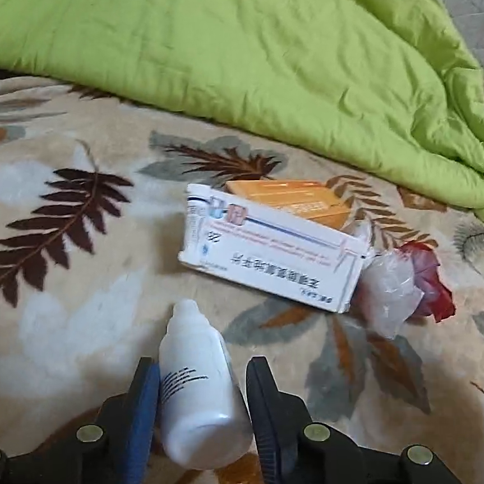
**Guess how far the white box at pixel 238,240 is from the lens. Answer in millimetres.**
Close to 207 millimetres.

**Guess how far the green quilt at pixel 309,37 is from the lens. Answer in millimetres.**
Close to 390 millimetres.

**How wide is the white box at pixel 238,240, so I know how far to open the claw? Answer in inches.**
Best guess: 2.0 inches.

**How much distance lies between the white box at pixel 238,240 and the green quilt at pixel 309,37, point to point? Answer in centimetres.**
My estimate is 39.4 centimetres.

